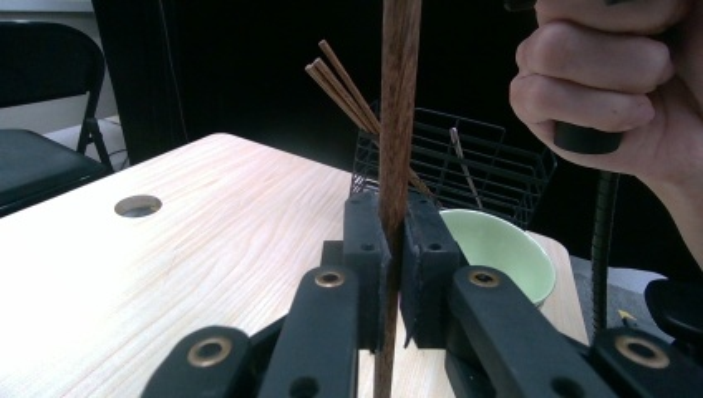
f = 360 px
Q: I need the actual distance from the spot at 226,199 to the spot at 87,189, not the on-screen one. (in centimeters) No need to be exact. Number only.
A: 17
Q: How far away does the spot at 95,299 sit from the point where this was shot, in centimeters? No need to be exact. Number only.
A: 31
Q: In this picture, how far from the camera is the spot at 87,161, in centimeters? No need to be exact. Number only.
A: 93
